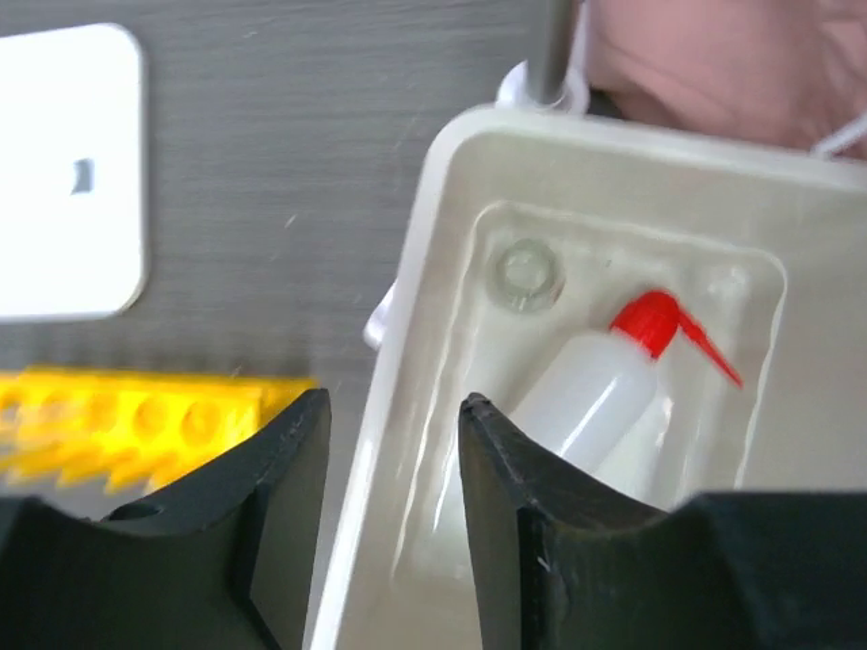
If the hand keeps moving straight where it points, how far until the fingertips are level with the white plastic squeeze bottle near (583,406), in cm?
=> 10.0 centimetres.
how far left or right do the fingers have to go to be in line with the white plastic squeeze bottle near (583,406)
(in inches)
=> 4.2 inches to the right.
